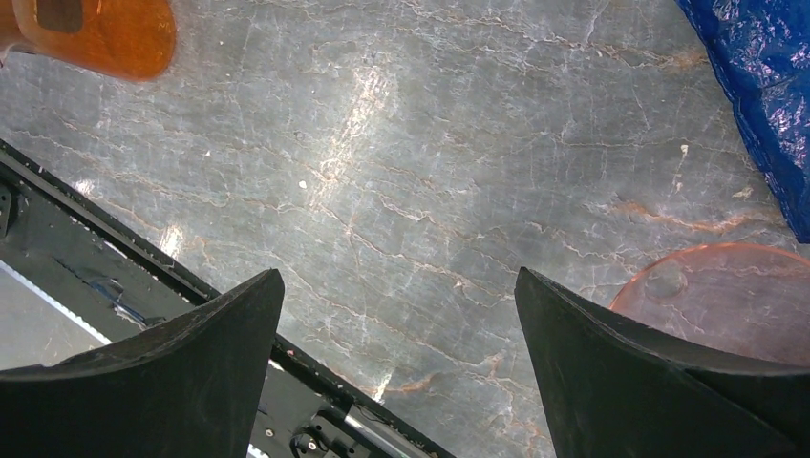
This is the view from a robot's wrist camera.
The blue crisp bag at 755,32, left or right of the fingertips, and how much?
Right 0.190 metres.
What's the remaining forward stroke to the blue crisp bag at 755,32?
0.136 metres.
